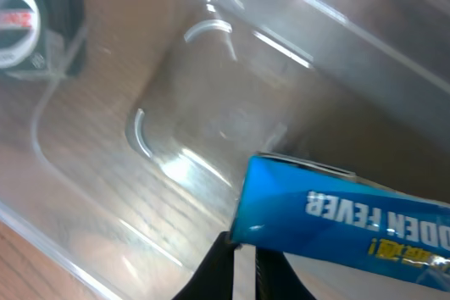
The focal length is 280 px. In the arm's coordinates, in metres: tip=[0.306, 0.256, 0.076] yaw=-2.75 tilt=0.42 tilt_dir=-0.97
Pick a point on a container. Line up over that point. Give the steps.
Container: at (362, 86)
Where the gripper would land: (257, 201)
Offset right in the picture ≈ 0.065 m
Offset up in the picture ≈ 0.075 m
Picture right, in the arm's axes = (cos(yaw), sin(yaw)) = (cos(-2.75), sin(-2.75)) = (-0.924, -0.382)
Picture up, in the arm's axes = (-sin(yaw), cos(yaw)) = (0.382, -0.924)
Move = offset right × picture right + offset up × picture up = 0.065 × (-0.924, -0.382) + 0.075 × (0.382, -0.924) = (-0.031, -0.094) m
New position = tip + move = (0.306, 0.256) + (-0.031, -0.094) = (0.275, 0.162) m
Length of the move = √((-0.031)² + (-0.094)²) = 0.099 m
Already lined up (within 0.02 m)? 0.099 ≥ 0.02, so no
